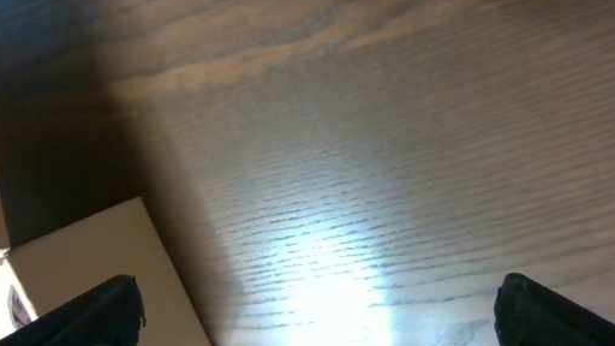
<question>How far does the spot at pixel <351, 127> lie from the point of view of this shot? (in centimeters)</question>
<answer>Approximately 23.2 centimeters.</answer>
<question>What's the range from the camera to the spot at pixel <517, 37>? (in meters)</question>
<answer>Maybe 0.202 meters.</answer>
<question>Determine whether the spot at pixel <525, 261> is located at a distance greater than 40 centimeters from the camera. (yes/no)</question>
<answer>No</answer>
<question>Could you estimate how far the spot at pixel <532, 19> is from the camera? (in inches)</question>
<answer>7.8 inches or so.</answer>
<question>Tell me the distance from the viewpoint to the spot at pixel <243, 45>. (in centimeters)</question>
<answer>23.5 centimeters or so.</answer>
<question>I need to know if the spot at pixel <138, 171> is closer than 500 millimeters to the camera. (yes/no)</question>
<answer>Yes</answer>
